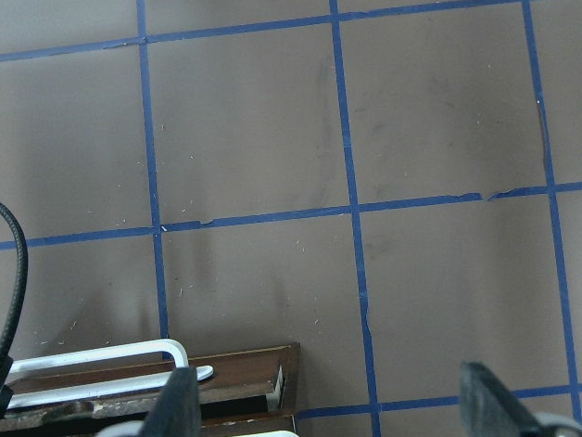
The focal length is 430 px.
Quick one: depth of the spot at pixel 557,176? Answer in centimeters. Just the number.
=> 51.9
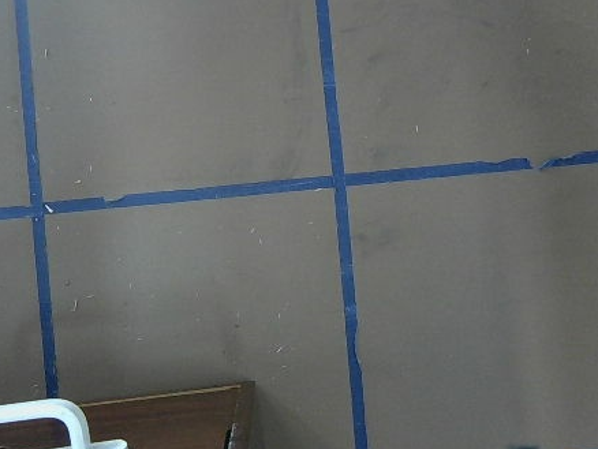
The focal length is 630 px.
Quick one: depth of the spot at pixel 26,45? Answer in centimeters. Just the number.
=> 50.2
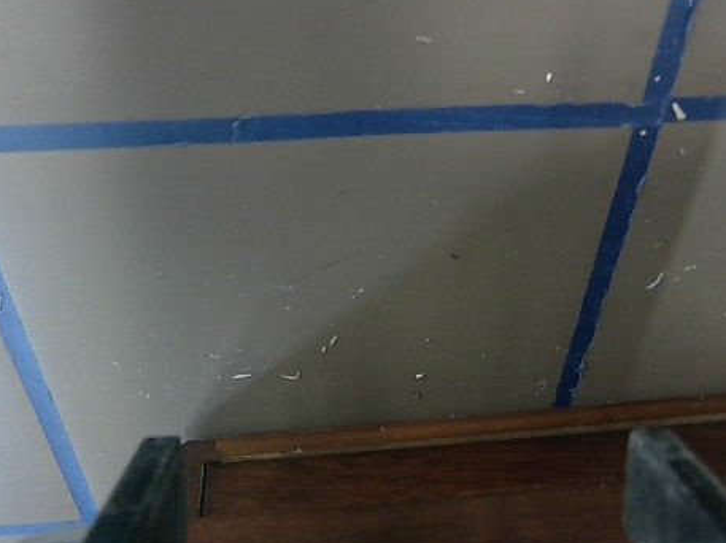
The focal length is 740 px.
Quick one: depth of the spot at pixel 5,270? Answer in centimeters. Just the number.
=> 27.6
